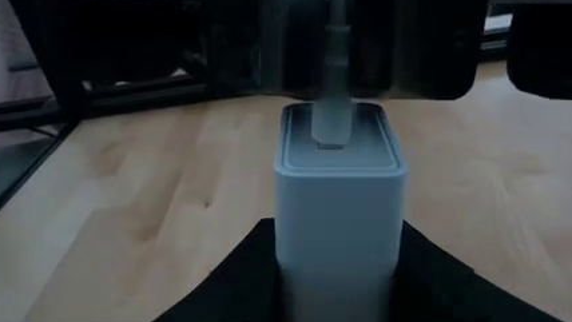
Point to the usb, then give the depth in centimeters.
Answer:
[334,120], 7.9 centimeters

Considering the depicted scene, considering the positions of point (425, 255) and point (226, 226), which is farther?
point (226, 226)

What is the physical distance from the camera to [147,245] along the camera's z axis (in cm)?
38.1

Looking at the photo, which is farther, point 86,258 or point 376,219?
point 86,258

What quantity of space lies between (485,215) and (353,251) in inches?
12.08

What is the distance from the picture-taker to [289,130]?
0.283 ft

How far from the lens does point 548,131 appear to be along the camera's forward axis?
1.431 ft

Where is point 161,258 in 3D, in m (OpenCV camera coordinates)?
(-0.105, 0.082, 0.363)

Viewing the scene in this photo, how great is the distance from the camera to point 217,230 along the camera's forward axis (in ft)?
1.253

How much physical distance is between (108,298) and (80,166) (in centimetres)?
25.5

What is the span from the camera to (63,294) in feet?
1.126

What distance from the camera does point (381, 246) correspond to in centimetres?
7.9

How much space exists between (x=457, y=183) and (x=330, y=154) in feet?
1.126

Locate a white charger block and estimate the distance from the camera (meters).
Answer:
(338, 221), 0.077 meters

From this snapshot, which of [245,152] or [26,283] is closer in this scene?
[26,283]

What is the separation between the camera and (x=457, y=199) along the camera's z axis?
0.369 metres

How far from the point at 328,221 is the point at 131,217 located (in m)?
0.381

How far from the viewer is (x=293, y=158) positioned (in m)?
0.078

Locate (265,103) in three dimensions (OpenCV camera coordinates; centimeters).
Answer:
(-2.9, -8.2, 61.8)
